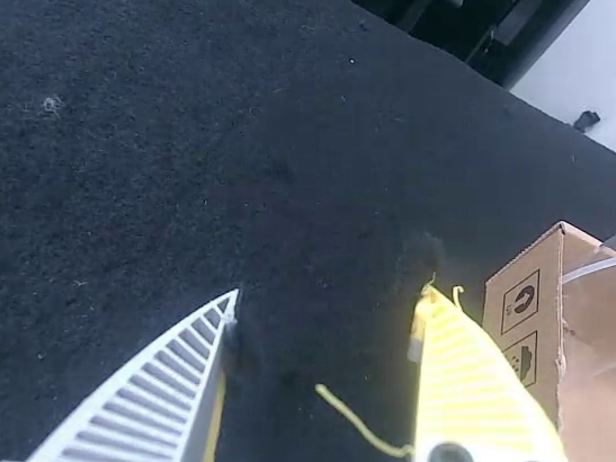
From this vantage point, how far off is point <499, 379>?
approximately 3.9 in
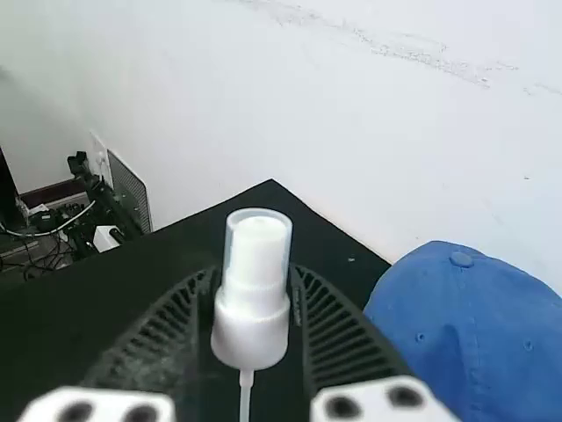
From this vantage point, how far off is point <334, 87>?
approximately 17.8 in
